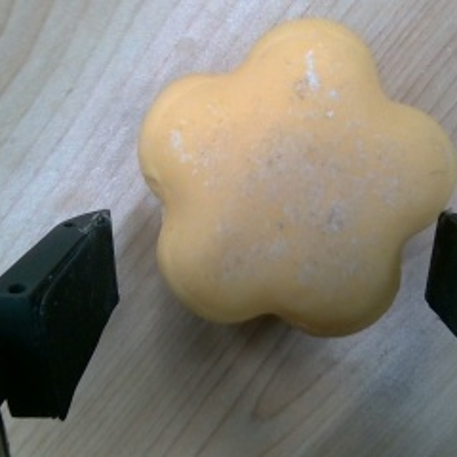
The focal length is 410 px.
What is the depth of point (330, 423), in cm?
11.8
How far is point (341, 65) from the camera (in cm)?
7.2
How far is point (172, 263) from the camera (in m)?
0.078
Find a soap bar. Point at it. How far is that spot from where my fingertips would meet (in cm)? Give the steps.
Where the fingertips would meet: pixel (267, 236), depth ~ 11.2 cm
Soap bar: pixel (299, 168), depth ~ 7.3 cm
Forward = object depth - fingertip depth = 7.3 - 11.2 = -3.9 cm
Right of the fingertips ~ 0.2 cm
Down from the fingertips ~ -1.3 cm
Straight-line distance = sqrt(forward**2 + right**2 + down**2) = sqrt((-3.9)**2 + 0.2**2 + (-1.3)**2) = 4.1 cm
